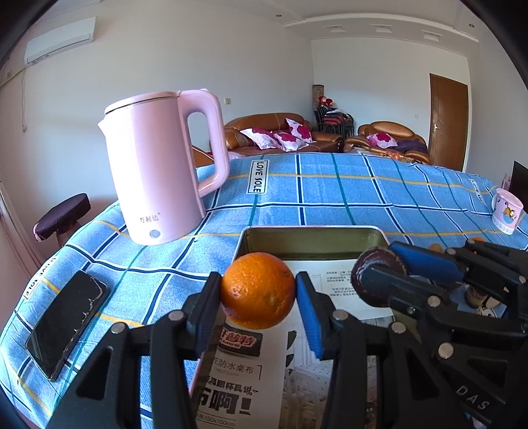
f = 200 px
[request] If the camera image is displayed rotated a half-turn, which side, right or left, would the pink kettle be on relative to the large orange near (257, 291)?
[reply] right
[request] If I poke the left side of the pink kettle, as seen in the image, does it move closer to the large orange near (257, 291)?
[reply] yes
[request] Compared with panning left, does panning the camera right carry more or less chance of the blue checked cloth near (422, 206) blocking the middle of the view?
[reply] more
